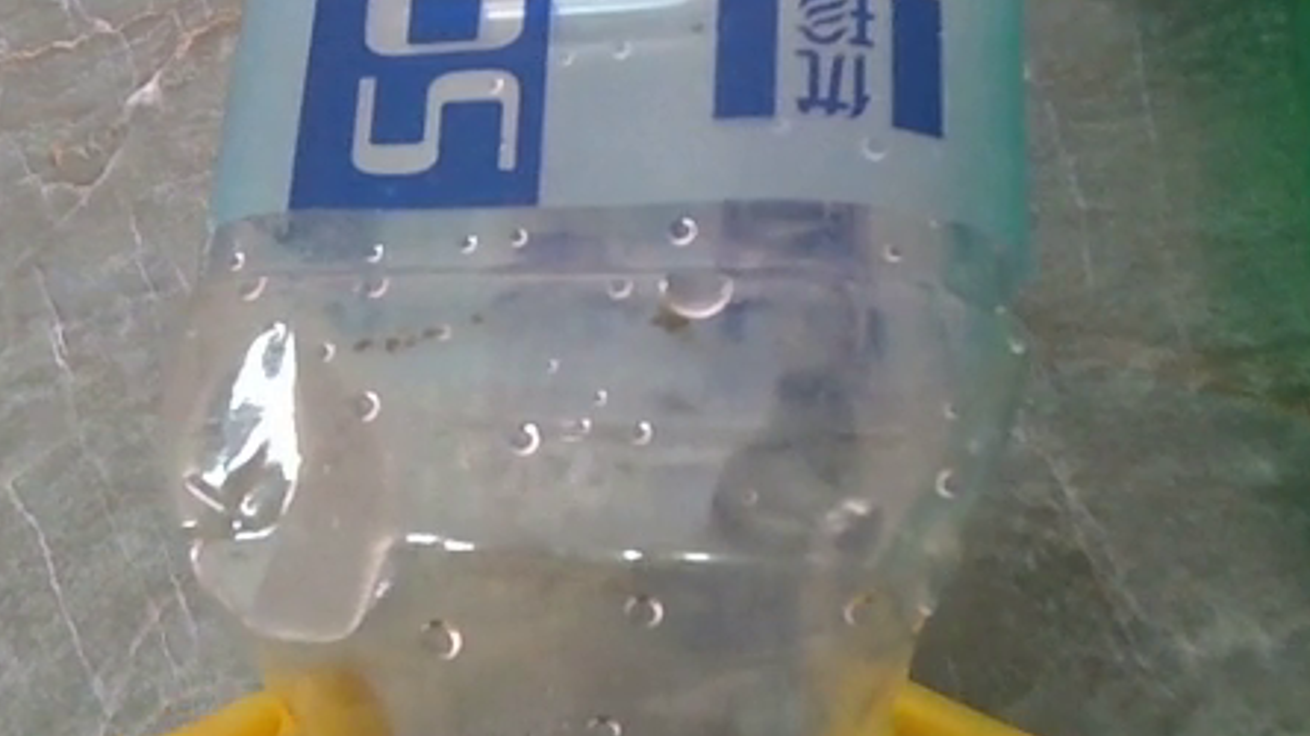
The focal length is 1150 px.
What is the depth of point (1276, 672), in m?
0.10
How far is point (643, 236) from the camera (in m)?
0.06
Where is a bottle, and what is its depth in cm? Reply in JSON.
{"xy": [599, 366], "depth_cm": 6.4}
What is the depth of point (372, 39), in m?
0.07
